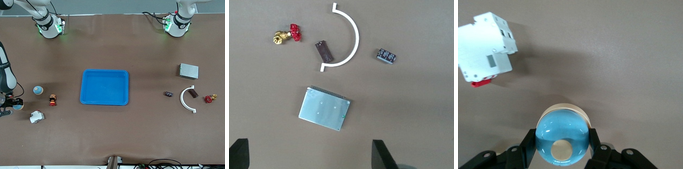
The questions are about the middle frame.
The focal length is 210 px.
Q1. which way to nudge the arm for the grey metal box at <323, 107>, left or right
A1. right

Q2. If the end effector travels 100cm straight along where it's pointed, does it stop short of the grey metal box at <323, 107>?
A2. No.

